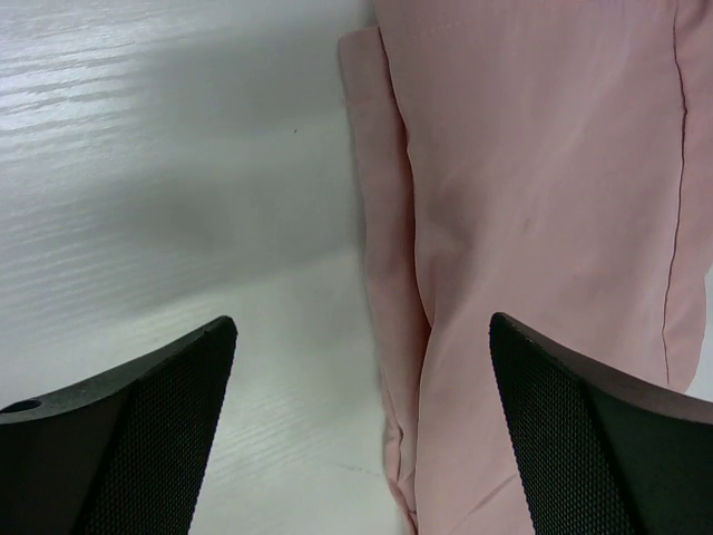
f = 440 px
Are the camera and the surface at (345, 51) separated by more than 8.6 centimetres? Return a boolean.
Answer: True
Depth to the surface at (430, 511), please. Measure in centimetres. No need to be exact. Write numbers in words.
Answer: Twenty-three centimetres
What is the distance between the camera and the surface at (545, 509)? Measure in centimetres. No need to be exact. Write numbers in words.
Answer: Ten centimetres
